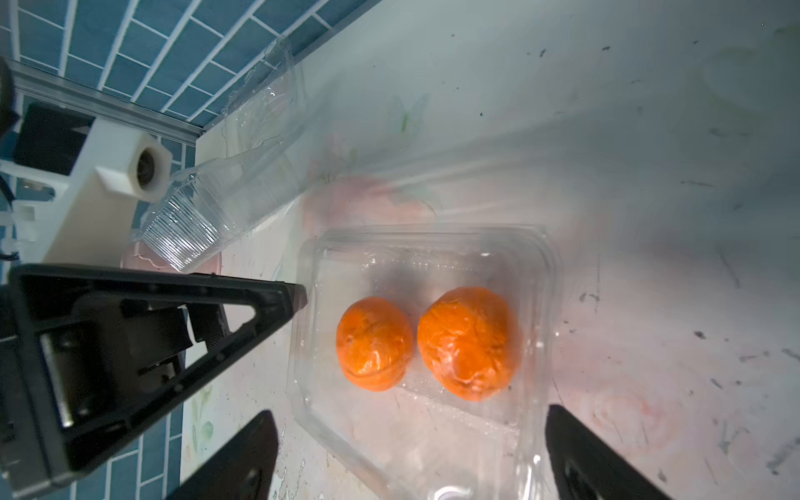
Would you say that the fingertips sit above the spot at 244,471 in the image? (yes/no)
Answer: Yes.
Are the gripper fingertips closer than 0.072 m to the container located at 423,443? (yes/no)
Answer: no
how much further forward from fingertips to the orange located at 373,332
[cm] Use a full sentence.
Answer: Measured along the approach axis, the fingertips are short of the orange located at 373,332 by 9 cm.
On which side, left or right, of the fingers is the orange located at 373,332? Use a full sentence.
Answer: Measured against the claw, the orange located at 373,332 lies left.
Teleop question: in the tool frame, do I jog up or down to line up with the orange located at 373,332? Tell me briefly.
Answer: Move the gripper down.
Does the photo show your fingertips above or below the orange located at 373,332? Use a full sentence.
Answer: In the photo, the fingertips are below the orange located at 373,332.
